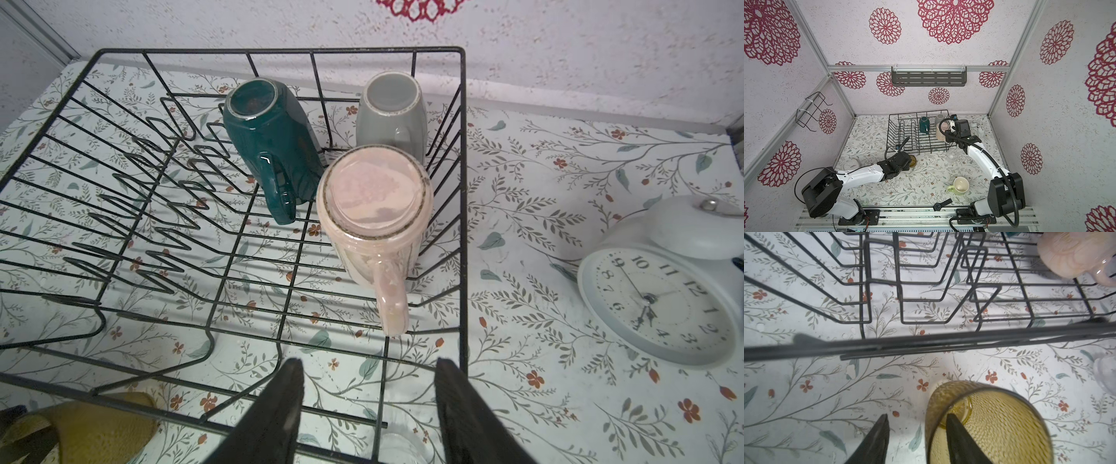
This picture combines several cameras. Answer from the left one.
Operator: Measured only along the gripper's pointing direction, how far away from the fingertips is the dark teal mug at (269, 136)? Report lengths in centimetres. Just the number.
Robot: 18.4
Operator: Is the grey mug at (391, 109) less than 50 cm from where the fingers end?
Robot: yes
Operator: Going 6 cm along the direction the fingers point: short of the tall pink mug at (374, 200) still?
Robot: yes
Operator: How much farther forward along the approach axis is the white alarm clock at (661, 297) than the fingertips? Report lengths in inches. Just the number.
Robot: 4.0
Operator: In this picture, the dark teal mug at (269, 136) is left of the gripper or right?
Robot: left
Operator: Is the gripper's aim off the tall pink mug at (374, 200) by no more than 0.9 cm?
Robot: no
